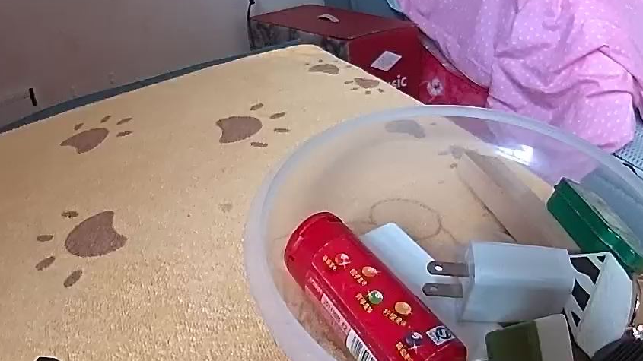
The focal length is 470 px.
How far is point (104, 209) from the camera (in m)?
0.29
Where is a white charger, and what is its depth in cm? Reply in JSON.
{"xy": [513, 280], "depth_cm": 15.4}
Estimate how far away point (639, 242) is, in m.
0.18
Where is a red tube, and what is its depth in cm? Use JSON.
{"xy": [368, 308], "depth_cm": 16.7}
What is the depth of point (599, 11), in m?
0.77
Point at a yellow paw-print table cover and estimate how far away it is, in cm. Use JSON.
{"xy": [34, 289], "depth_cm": 23.8}
